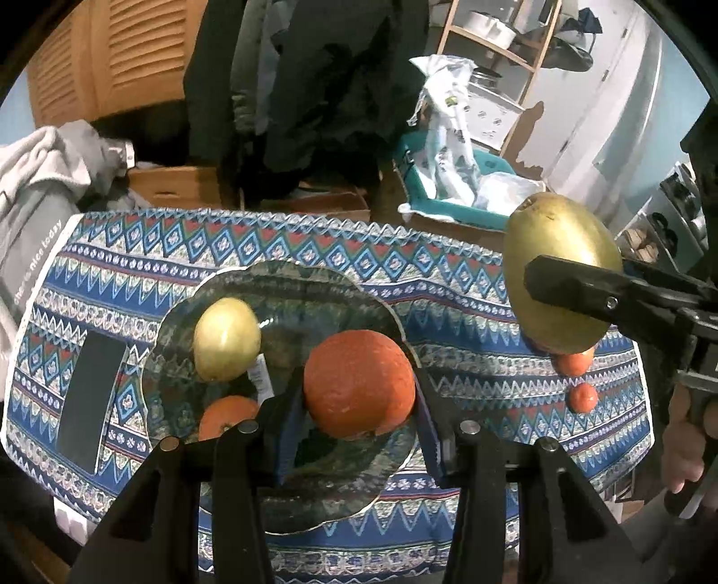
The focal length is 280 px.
- Camera distance of the spot at pixel <334, 320>? Tell me briefly.
- About 26.8 centimeters.
- Camera distance of the spot at pixel <126, 350>? Tell me briefly.
- About 21.9 centimeters.
- Camera distance of the spot at pixel <378, 524>? Tell me briefly.
- About 18.5 centimeters.
- Camera distance of the spot at pixel <483, 187>? Tell me briefly.
- About 52.7 centimeters.
- Camera distance of the spot at pixel <523, 435>? Tell me briefly.
- About 25.9 centimeters.
- Camera distance of the spot at pixel <126, 374>? Tell me briefly.
- About 21.1 centimeters.
